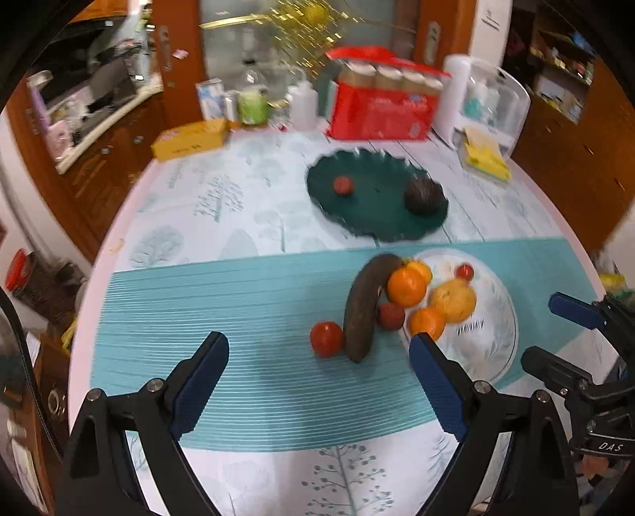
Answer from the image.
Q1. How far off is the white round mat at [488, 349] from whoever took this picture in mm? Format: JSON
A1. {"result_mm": 240}

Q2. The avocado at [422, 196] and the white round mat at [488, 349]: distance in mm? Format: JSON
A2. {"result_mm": 236}

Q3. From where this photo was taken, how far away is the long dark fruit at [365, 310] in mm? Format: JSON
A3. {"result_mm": 238}

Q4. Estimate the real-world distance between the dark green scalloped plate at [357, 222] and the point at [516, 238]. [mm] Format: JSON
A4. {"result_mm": 338}

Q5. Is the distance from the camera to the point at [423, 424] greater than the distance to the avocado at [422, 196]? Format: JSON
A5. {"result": false}

